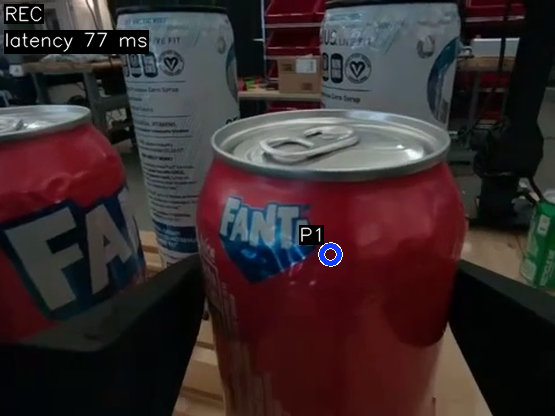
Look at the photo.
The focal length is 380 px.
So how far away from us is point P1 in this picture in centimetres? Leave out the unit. 7.0
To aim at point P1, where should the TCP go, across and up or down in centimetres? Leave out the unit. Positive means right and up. [-0.4, +2.4]
